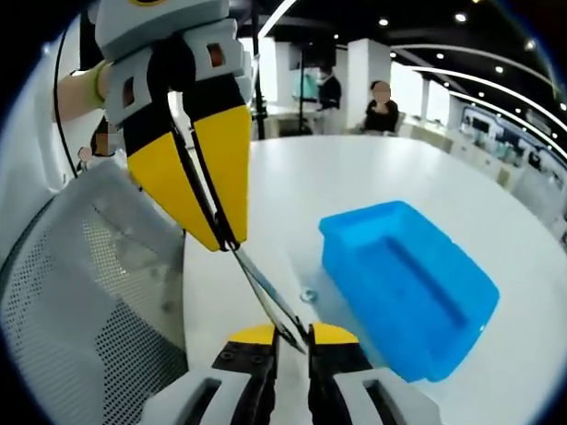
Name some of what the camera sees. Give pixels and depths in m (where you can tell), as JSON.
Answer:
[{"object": "tweezers", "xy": [275, 295]}, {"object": "blue container", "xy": [407, 289], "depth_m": 0.161}, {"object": "table", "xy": [296, 204], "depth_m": 0.310}]

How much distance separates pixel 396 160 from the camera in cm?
52.0

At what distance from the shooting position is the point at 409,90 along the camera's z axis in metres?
3.586

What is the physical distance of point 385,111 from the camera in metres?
1.699

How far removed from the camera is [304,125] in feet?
7.188

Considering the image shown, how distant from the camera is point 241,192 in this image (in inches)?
2.38

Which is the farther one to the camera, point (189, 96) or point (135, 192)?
point (135, 192)

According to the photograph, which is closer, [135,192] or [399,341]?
[399,341]

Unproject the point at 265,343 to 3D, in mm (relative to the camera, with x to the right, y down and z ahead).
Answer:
(-8, 59, 73)

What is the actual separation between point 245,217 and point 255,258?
0.162 meters

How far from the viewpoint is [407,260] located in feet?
0.629

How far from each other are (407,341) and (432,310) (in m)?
0.087

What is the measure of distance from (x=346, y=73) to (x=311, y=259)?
184.79 inches

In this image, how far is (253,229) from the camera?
10.27 inches

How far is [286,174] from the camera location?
0.412 meters

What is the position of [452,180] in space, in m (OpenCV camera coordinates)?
(0.511, -0.112, 0.426)

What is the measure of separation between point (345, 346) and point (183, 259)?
8.71 inches

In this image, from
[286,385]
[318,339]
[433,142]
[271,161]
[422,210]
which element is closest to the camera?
[318,339]
